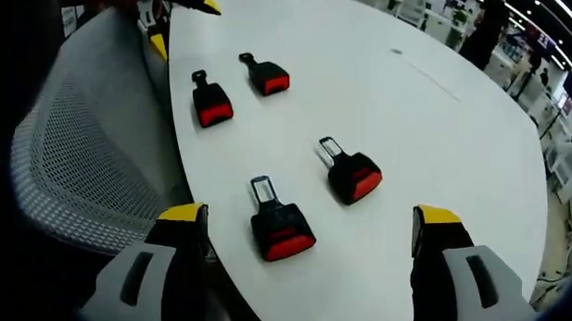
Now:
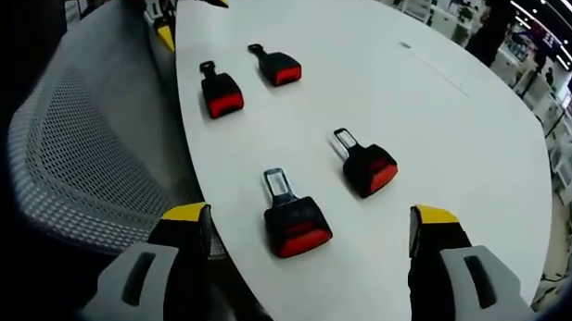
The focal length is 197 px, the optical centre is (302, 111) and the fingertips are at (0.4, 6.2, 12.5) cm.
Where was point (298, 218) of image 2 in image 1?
[283, 223]
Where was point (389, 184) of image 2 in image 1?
[374, 191]
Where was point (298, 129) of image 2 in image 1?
[285, 137]
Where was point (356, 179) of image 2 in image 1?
[340, 186]
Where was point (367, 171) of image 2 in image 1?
[351, 179]
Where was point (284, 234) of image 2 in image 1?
[269, 239]
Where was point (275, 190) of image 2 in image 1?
[262, 196]
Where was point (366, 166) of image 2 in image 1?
[350, 174]
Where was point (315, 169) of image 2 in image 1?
[301, 177]
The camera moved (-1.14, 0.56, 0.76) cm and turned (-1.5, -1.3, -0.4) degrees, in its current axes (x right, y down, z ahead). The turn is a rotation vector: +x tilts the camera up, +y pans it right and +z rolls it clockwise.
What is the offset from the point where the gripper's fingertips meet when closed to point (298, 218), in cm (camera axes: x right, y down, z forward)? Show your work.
In image 1: (283, 223)
Lens distortion: too large to triangulate
Estimated depth ≈ 15.5 cm
Right of the camera ≈ -0.3 cm
Down from the camera ≈ 9.4 cm
Offset = (right, down, depth) − fingertips = (-0.3, 9.4, 15.5) − (0.4, 6.2, 12.5) = (-0.7, 3.2, 3.0) cm
Between the fingers? no
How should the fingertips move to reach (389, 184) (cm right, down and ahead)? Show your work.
In image 1: (374, 191)
Lens distortion: too large to triangulate
Estimated depth ≈ 21.0 cm
Right of the camera ≈ 10.6 cm
Down from the camera ≈ 8.8 cm
Offset = (right, down, depth) − fingertips = (10.6, 8.8, 21.0) − (0.4, 6.2, 12.5) = (10.2, 2.6, 8.5) cm
Between the fingers? no
